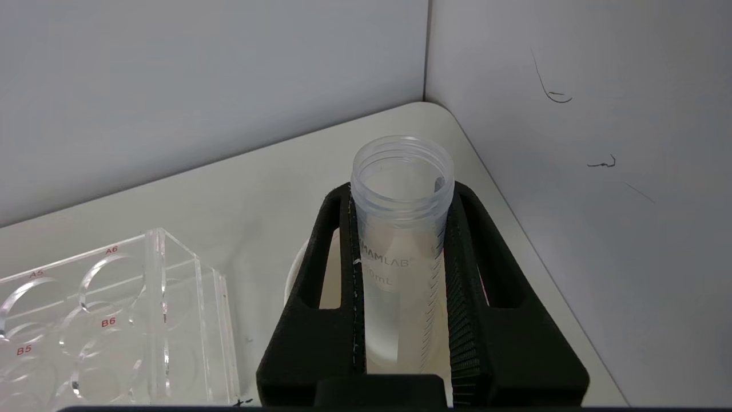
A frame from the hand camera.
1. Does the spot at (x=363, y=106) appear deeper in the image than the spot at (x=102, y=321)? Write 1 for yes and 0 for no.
1
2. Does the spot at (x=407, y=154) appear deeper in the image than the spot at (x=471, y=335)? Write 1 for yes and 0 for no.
1
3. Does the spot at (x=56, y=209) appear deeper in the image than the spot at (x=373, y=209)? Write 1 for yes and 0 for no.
1
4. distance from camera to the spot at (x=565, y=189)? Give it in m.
0.185m
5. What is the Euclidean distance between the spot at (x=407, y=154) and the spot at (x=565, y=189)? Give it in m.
0.086m
